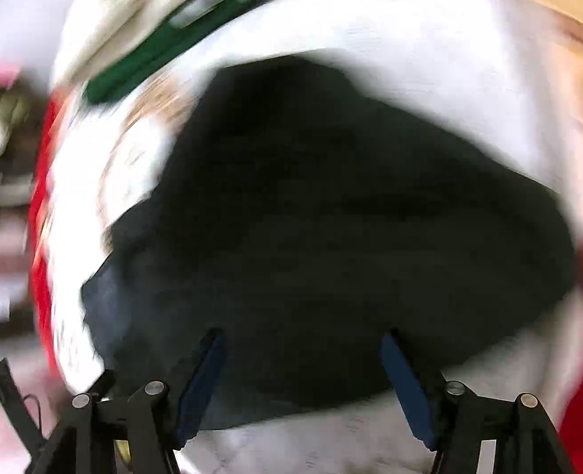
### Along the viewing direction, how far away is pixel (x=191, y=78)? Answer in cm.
31.5 cm

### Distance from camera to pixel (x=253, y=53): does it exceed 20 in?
no

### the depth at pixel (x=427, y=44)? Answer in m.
0.197 m

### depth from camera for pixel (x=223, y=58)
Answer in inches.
11.6 in

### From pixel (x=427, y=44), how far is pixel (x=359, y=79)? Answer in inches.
3.4 in

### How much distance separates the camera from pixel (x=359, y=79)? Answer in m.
0.222 m

